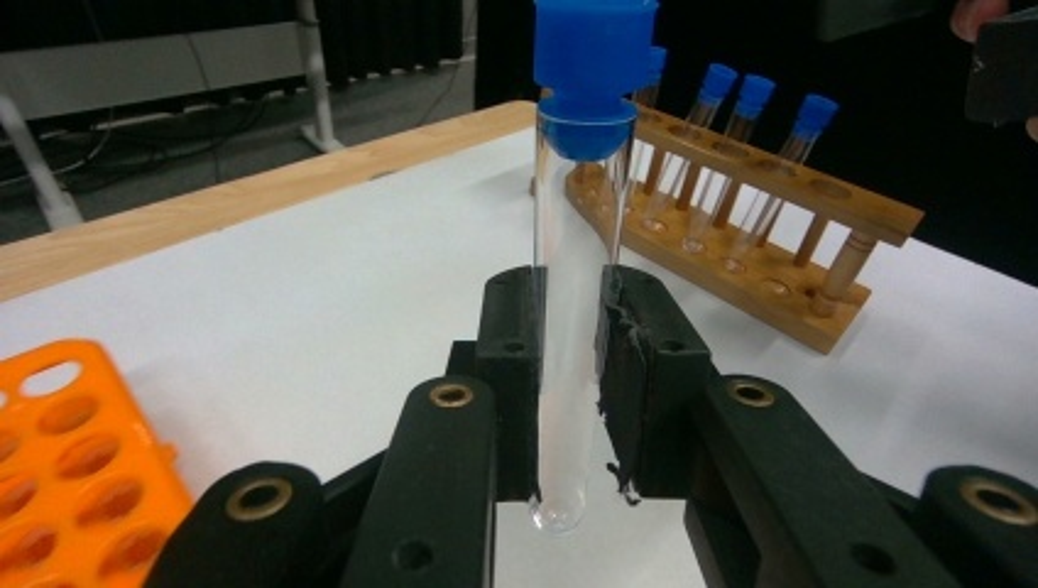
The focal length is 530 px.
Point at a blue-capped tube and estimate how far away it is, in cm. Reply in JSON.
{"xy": [816, 113], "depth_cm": 27.7}
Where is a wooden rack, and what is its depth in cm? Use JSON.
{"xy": [806, 297], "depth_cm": 32.9}
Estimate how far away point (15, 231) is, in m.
1.33
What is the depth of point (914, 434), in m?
0.27
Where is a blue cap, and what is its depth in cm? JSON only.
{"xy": [757, 86], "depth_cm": 29.6}
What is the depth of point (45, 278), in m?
0.33
